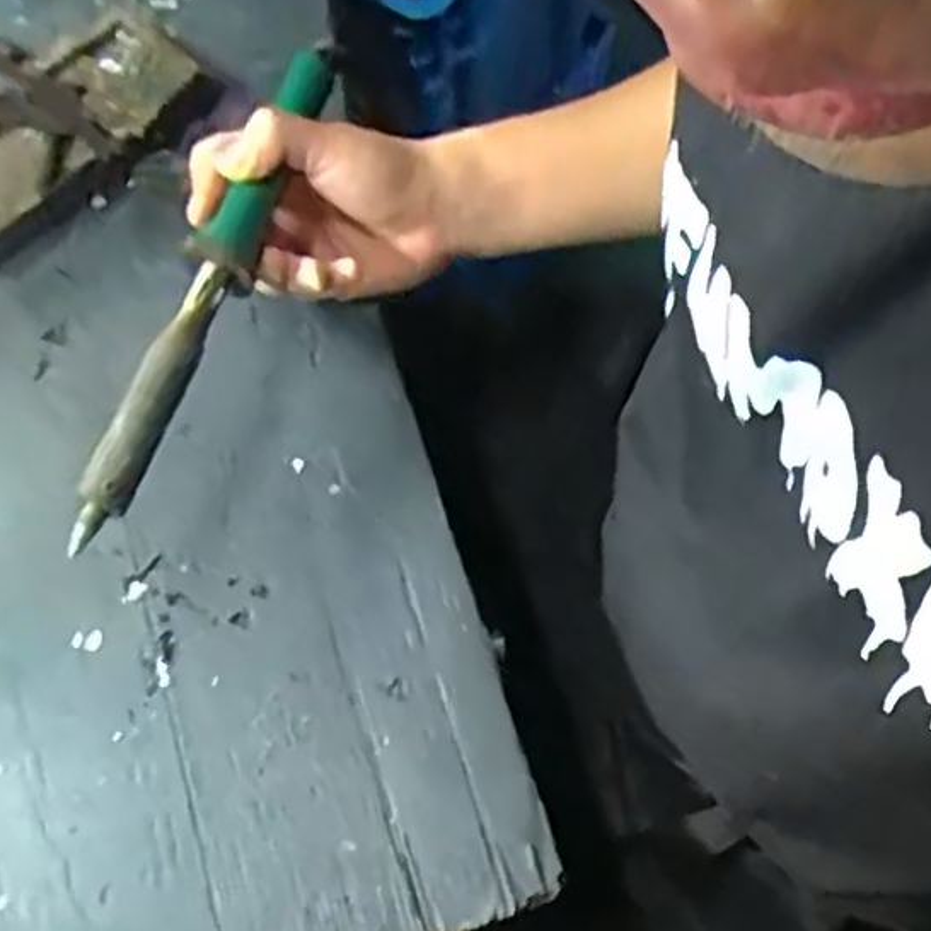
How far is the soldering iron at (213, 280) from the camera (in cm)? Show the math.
Opposite edges: (309, 46), (78, 552)
Actual size parallel to the image plane ~ 24.0 cm
Size in pixels = sqrt((309 - 78)**2 + (552 - 46)**2) = 556 px
Focal length ~ 990 px
Distance = focal length * actual size / size in pixels = 990 * 24.0 / 556 = 42.7 cm
